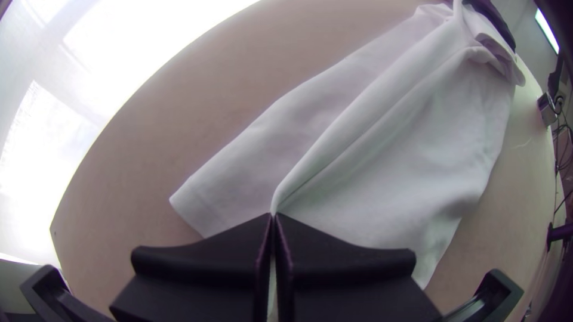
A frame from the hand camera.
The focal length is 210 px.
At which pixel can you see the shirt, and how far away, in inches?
(381, 173), 6 inches
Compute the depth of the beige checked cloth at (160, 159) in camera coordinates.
I don't see a beige checked cloth.
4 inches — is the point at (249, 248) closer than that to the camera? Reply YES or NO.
YES.
